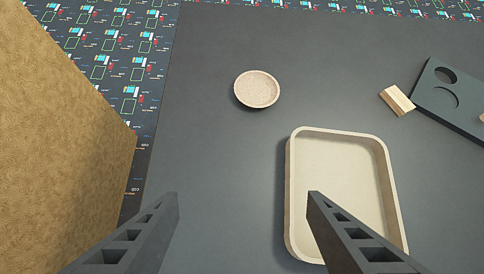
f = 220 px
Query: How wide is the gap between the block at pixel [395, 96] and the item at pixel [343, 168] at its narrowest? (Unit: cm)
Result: 9 centimeters
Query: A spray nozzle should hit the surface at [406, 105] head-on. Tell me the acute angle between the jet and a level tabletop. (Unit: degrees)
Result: 90 deg
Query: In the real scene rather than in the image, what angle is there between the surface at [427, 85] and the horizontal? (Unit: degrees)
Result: 0 deg
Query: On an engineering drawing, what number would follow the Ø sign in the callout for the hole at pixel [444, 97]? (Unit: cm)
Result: 5 centimeters
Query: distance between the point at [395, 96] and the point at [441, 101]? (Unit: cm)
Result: 9 centimeters
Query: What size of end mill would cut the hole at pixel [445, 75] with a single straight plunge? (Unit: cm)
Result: 4 centimeters
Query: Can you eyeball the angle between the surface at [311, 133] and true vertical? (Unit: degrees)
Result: 1 deg
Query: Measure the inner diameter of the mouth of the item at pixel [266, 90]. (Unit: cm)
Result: 7 centimeters
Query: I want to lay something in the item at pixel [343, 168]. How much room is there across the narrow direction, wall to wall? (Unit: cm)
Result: 13 centimeters
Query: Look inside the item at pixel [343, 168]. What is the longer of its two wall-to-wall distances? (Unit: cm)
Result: 16 centimeters
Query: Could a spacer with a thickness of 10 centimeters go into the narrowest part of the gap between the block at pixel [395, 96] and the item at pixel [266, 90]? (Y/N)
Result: Y
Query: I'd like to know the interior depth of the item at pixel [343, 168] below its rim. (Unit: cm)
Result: 2 centimeters
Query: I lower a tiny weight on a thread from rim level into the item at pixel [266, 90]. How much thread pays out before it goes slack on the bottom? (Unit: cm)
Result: 1 centimeter
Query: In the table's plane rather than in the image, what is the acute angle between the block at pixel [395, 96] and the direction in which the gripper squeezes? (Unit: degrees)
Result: 64 deg
